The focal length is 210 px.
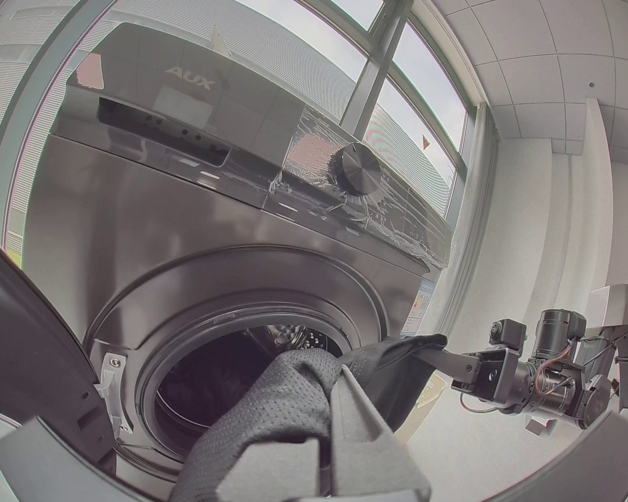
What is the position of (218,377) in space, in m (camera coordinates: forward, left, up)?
(0.345, 0.186, -0.245)

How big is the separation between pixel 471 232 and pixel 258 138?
220.4cm

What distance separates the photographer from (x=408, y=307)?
0.340m

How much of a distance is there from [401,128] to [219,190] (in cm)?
156.6

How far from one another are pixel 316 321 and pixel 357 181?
169mm

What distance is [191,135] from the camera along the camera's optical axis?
0.138 m

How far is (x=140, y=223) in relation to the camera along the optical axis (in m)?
0.138

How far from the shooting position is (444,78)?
56.70 inches

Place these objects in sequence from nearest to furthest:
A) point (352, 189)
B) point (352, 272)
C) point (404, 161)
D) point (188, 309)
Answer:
point (188, 309) → point (352, 189) → point (352, 272) → point (404, 161)

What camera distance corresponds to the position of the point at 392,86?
117.3cm

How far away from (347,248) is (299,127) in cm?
13.9

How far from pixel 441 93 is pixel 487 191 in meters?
1.148

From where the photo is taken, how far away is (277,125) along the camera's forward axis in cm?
16.9

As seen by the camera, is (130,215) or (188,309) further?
(188,309)

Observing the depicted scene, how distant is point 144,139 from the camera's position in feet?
0.403

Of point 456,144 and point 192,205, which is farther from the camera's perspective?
point 456,144

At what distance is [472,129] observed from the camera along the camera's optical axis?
68.06 inches

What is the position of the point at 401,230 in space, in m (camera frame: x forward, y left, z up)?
(0.273, -0.120, 0.029)

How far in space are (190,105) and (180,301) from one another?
0.557 ft

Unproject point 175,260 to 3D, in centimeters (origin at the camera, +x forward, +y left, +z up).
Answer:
(16.0, 11.9, -0.8)

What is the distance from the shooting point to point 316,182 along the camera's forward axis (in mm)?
196

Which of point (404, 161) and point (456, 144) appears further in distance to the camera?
point (456, 144)

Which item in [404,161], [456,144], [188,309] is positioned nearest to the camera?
[188,309]
